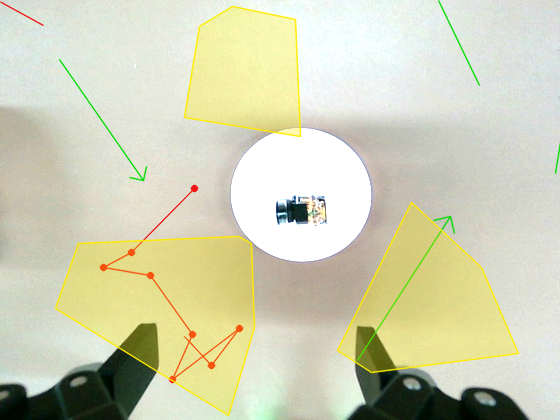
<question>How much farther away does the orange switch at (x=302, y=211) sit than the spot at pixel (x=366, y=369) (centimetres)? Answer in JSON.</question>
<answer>{"estimate_cm": 32}</answer>
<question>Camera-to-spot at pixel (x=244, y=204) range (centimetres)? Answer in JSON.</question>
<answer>{"estimate_cm": 48}</answer>
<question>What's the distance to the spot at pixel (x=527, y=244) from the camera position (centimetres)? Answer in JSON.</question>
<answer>{"estimate_cm": 46}</answer>
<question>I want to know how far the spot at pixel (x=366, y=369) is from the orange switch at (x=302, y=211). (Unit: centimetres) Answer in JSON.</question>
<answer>{"estimate_cm": 32}</answer>
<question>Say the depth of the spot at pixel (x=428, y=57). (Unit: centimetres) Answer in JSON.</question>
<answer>{"estimate_cm": 39}</answer>
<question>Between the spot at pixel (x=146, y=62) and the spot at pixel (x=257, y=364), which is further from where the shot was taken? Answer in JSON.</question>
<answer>{"estimate": "spot at pixel (x=257, y=364)"}</answer>
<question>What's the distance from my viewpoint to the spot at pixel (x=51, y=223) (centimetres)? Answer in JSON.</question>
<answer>{"estimate_cm": 53}</answer>
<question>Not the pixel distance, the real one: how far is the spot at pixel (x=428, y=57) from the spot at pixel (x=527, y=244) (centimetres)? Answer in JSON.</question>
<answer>{"estimate_cm": 28}</answer>
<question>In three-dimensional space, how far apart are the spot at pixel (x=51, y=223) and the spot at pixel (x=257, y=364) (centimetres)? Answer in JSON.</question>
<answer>{"estimate_cm": 41}</answer>
